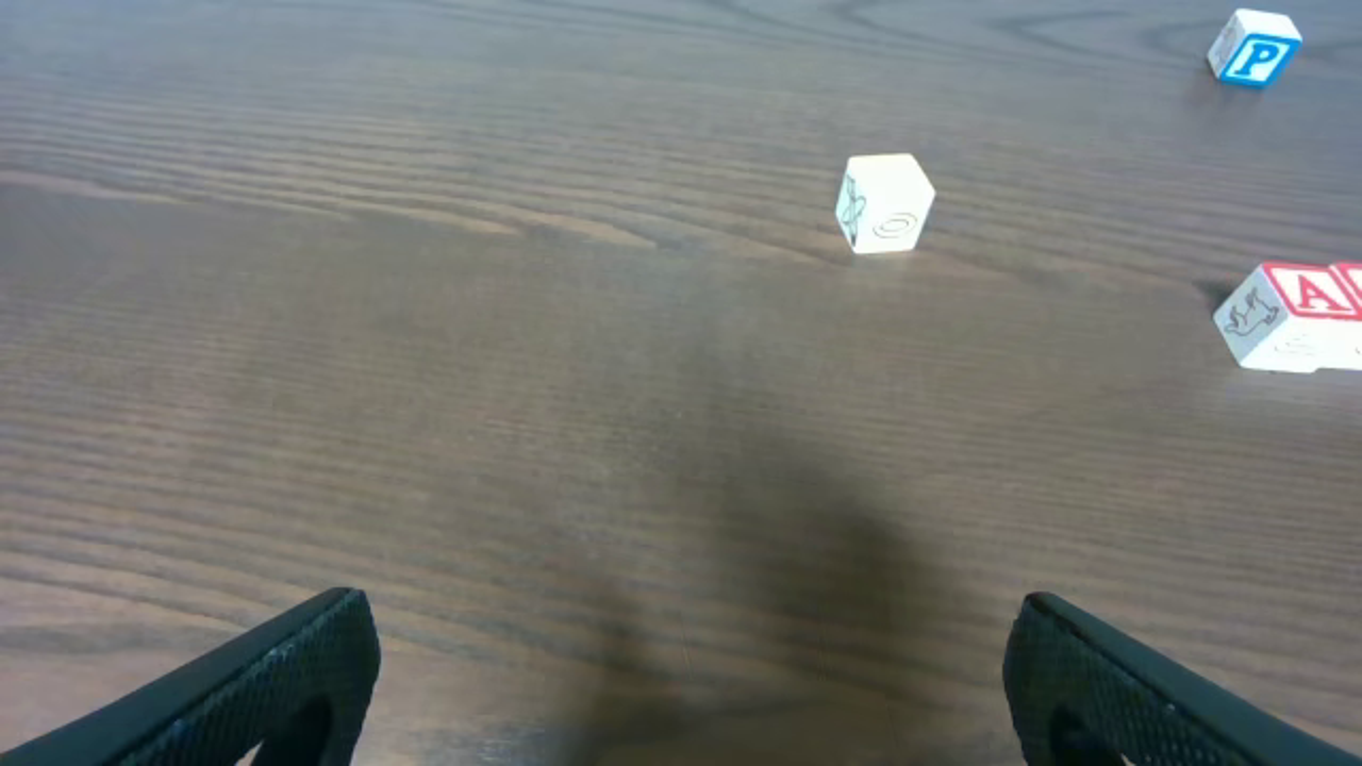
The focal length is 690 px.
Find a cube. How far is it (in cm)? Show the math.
Pixel: (1292, 315)
Edge pixels: (1287, 262), (1287, 371)
Size in pixels = 371 - 262 = 109 px
Real size: about 4.3 cm
Distance = focal length * real size / size in pixels = 690 * 4.3 / 109 = 27.2 cm
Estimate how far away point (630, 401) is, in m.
0.254
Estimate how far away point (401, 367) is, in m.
0.259
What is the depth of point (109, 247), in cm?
29.1
